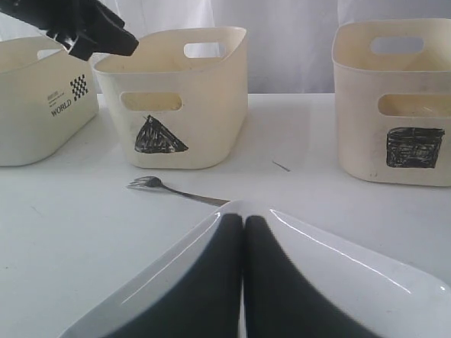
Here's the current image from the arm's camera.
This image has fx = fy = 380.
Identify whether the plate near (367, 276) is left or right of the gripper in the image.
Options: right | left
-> right
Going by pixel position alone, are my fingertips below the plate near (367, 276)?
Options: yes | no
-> no
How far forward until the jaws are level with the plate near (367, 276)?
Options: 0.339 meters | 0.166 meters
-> 0.166 meters
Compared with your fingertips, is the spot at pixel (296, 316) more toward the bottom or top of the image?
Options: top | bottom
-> bottom
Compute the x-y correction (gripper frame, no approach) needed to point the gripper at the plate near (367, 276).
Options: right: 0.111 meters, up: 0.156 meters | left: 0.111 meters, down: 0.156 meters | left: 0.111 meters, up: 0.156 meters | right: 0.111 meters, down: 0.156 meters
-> right: 0.111 meters, down: 0.156 meters
